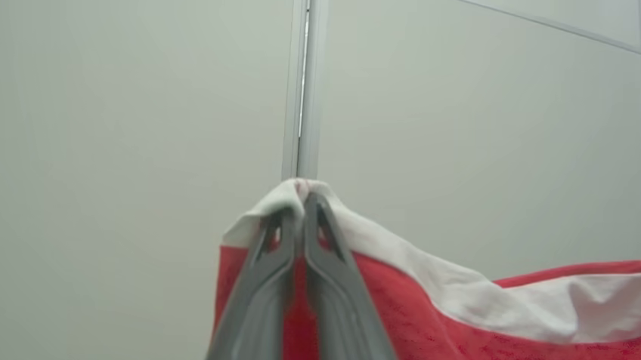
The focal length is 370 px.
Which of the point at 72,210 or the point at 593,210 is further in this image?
the point at 593,210

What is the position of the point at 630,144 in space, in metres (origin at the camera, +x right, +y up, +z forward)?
(0.840, 0.097, 1.004)

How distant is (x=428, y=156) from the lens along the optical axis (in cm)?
78.2

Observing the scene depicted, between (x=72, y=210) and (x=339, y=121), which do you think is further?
(x=339, y=121)

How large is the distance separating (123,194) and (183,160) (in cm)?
10.9

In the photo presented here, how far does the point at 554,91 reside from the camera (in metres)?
0.910

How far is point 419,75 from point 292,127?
0.299 m

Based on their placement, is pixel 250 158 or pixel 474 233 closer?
pixel 250 158

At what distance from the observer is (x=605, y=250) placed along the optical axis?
96.7cm

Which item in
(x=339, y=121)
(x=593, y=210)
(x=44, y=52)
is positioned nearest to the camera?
(x=44, y=52)

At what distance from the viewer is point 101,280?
561 mm

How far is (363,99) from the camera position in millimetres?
735

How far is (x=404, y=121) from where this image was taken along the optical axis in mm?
767

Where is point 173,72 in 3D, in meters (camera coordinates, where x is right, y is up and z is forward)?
(-0.253, 0.185, 0.623)

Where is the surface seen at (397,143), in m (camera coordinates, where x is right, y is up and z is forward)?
(0.157, 0.074, 0.759)

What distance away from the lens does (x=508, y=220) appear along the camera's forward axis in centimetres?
84.6

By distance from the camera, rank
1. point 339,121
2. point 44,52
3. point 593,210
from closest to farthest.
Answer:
1. point 44,52
2. point 339,121
3. point 593,210

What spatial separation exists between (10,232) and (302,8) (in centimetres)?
61.9

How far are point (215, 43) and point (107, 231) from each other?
14.59 inches

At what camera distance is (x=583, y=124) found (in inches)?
37.20

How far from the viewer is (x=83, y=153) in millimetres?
562

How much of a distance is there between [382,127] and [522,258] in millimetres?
459

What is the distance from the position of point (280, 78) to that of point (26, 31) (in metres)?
0.412
